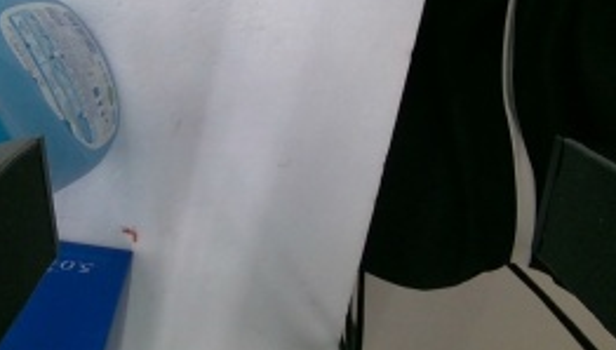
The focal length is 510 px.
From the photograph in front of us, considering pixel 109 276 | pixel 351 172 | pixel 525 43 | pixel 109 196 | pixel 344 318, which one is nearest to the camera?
pixel 109 276

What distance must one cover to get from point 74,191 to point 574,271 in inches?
10.56

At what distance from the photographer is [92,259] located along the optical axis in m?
0.286

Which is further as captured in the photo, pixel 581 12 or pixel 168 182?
pixel 581 12

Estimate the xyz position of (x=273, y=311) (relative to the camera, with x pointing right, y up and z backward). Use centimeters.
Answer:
(-2.4, -8.9, -34.0)

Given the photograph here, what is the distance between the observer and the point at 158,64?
0.913 ft

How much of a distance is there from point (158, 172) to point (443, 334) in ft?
3.394

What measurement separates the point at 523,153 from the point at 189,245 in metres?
0.273

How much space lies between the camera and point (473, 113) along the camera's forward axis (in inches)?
16.38

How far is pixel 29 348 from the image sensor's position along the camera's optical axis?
8.13 inches

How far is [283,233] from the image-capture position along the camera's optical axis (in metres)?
0.325

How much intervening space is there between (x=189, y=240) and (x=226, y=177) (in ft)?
0.155

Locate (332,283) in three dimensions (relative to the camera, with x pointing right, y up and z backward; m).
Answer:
(0.015, -0.070, -0.342)

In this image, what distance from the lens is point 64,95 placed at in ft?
0.631

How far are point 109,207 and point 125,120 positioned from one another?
55 millimetres

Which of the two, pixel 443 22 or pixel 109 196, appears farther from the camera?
pixel 443 22

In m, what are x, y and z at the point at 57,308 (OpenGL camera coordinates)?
(-0.120, -0.065, -0.236)

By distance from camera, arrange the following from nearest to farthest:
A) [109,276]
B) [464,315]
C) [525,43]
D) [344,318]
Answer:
[109,276] → [344,318] → [525,43] → [464,315]

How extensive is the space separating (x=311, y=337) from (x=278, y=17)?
21.0cm

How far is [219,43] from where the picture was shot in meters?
0.282

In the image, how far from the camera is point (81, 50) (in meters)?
0.231

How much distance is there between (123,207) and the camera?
0.299m

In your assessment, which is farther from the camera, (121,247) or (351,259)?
(351,259)
